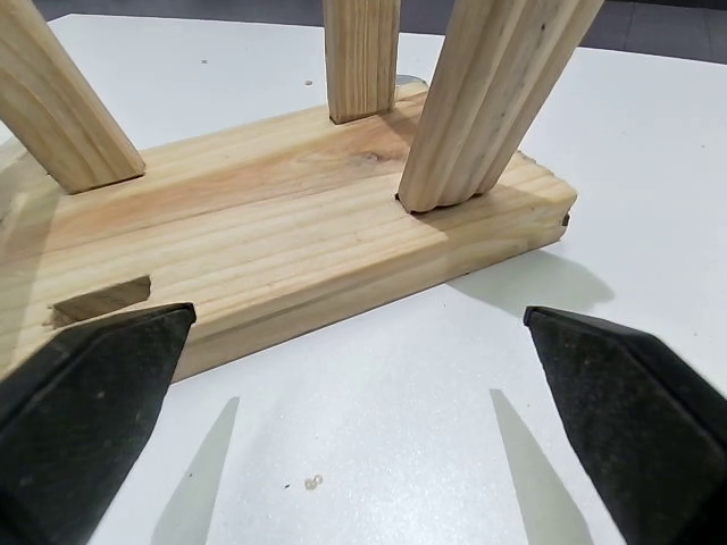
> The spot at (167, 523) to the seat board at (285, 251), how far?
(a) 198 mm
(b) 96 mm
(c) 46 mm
b
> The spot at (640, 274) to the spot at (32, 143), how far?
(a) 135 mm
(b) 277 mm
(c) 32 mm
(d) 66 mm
b
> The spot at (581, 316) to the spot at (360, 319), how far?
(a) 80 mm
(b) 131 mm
a
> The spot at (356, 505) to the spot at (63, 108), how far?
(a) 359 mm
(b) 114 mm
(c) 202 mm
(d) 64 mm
c
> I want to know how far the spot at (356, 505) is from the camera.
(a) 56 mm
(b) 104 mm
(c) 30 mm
b
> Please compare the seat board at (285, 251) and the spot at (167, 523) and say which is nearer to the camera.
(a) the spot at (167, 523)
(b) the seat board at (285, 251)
a
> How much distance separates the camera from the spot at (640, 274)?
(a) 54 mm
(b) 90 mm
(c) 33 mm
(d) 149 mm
d
